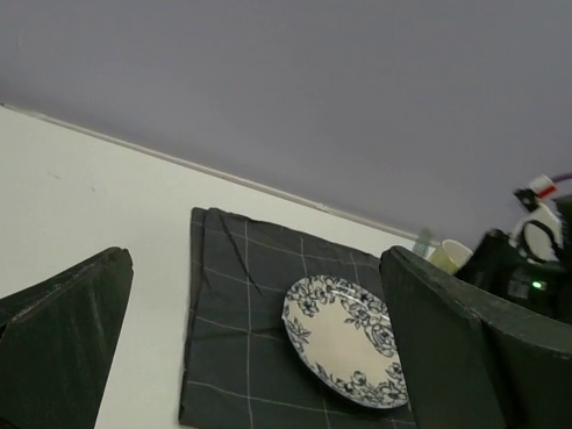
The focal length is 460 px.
The camera sees the plate at (347, 340) at a depth of 63.3cm.
Point (54, 100) sits 73.1cm from the camera.
Looking through the camera, the cloth at (236, 337) is about 55.5cm away.
The picture puts the mug at (452, 256) at a depth of 75.0cm.
